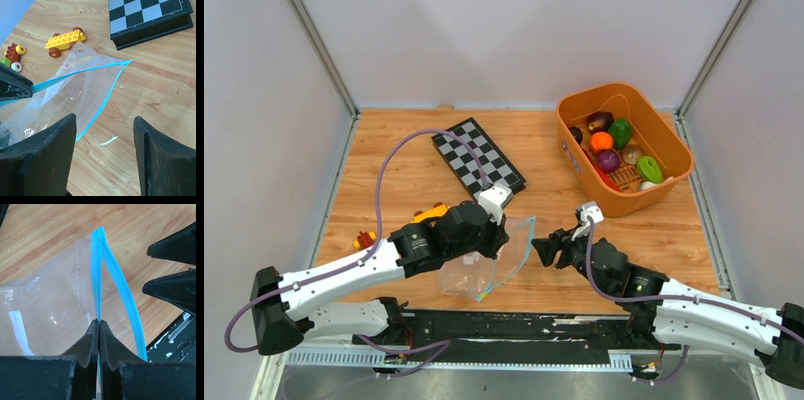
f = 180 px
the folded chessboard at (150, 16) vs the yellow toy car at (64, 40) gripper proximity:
The folded chessboard.
